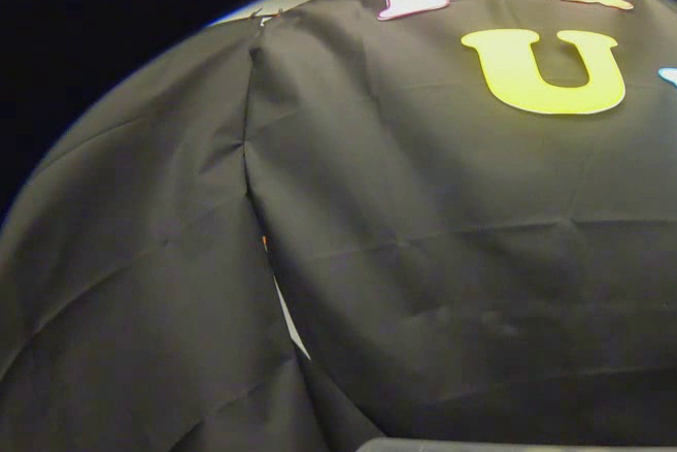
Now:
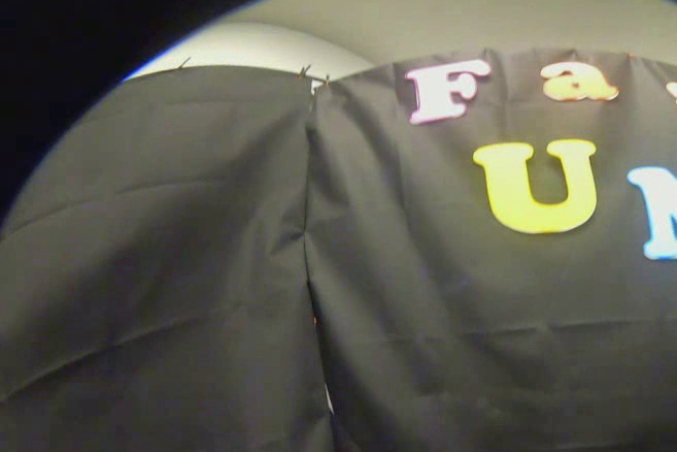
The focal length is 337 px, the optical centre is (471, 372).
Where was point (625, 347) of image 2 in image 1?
[669, 255]
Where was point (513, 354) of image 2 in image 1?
[528, 260]
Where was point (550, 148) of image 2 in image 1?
[561, 35]
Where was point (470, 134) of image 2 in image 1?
[456, 22]
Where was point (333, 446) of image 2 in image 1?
[306, 393]
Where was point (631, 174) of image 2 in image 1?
[662, 72]
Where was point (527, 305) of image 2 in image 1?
[543, 198]
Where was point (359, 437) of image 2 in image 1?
[337, 375]
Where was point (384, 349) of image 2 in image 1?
[358, 263]
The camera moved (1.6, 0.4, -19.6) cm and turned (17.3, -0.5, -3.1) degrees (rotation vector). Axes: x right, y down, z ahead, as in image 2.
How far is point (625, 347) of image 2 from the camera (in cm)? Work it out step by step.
Match in image 1: (669, 255)
Lens distortion: too large to triangulate
Estimated depth: about 80.6 cm
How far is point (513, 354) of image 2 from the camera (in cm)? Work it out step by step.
Match in image 1: (528, 260)
Lens distortion: too large to triangulate
Estimated depth: about 84.9 cm
